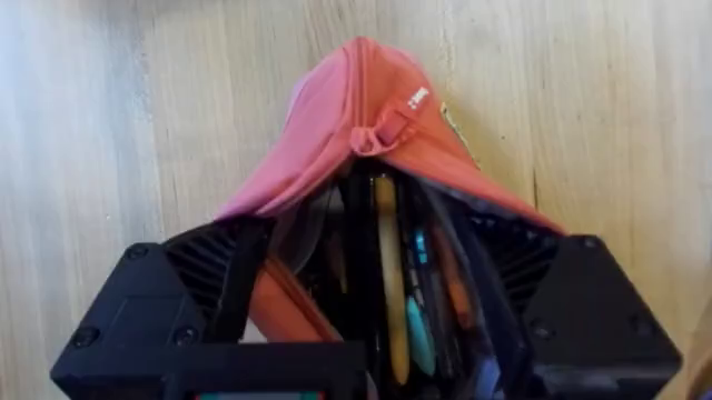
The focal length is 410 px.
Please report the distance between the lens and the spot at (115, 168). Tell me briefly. 23.5 cm, roughly.
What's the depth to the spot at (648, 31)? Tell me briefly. Somewhere near 27.0 cm.
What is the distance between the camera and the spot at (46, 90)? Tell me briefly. Maybe 23.1 cm.
